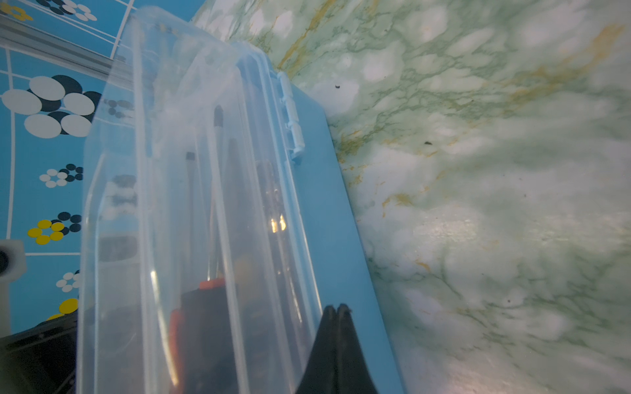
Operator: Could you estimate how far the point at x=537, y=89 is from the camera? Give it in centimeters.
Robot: The depth is 11.7 centimeters.
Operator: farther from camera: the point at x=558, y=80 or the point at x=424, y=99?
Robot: I'd go with the point at x=424, y=99.
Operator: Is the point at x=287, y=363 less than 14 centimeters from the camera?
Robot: Yes
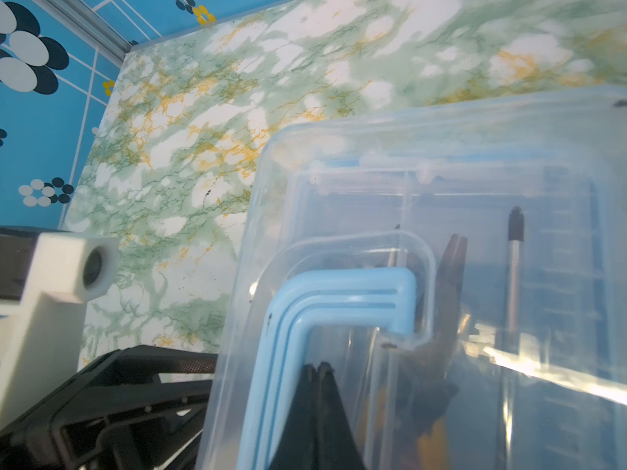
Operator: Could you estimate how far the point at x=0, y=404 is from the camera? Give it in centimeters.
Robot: The depth is 11.4 centimeters.
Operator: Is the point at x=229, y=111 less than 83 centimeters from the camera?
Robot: Yes
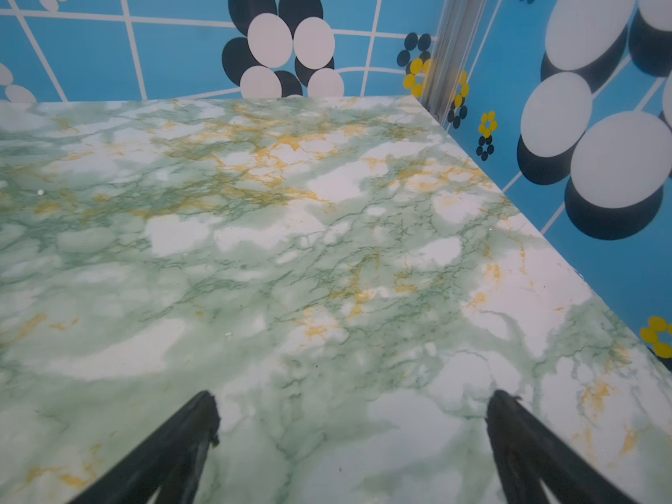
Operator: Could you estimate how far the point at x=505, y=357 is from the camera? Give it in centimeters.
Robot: The depth is 17.7 centimeters.
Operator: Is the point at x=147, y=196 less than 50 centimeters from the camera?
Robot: Yes
